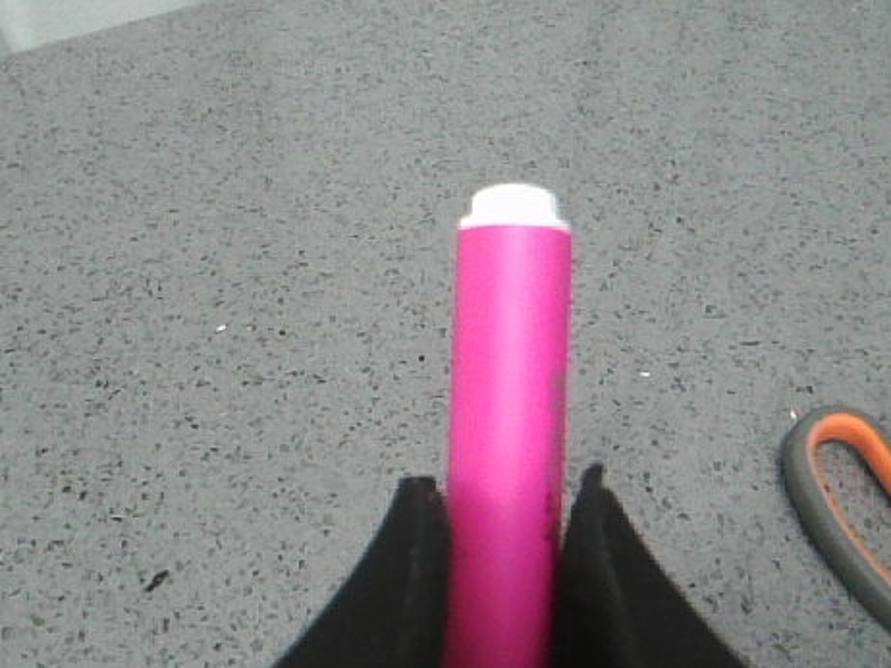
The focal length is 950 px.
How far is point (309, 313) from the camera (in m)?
0.31
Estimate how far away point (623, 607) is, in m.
0.09
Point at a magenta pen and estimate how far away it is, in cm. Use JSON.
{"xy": [512, 292], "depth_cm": 10.6}
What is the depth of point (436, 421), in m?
0.28
